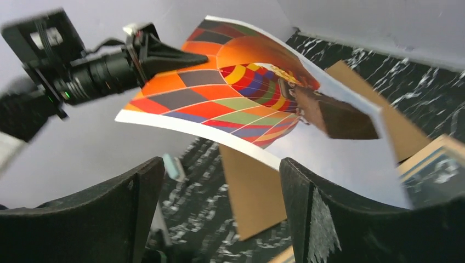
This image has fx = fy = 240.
How much farther forward along the gripper's pointing direction is the sheet at (x=255, y=101) than the fingertips (cm)?
Answer:
13.3
Which way to the sheet at (x=255, y=101) from the tool tip, left or right?
Answer:
right
